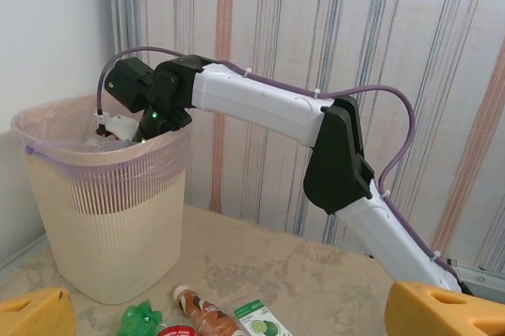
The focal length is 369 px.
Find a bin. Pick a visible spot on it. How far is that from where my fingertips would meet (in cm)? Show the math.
Where the fingertips would meet: pixel (226, 299), depth ~ 9.4 cm
Bin: pixel (104, 225), depth ~ 54.6 cm
Forward = object depth - fingertip depth = 54.6 - 9.4 = 45.2 cm
Right of the fingertips ~ -17.7 cm
Down from the fingertips ~ 5.4 cm
Straight-line distance = sqrt(forward**2 + right**2 + down**2) = sqrt(45.2**2 + (-17.7)**2 + 5.4**2) = 48.8 cm
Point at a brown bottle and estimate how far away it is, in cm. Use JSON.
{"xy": [208, 324], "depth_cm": 53.9}
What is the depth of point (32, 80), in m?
0.75
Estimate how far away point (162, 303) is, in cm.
64.2
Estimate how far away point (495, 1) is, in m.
0.59
